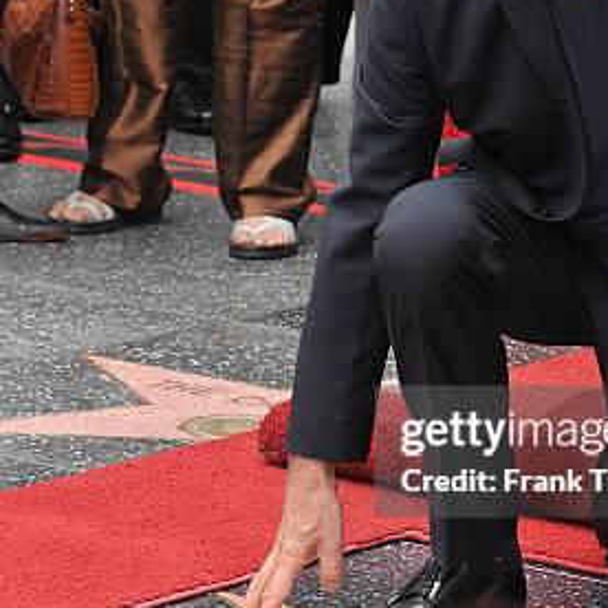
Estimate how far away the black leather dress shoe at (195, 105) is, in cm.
610.2
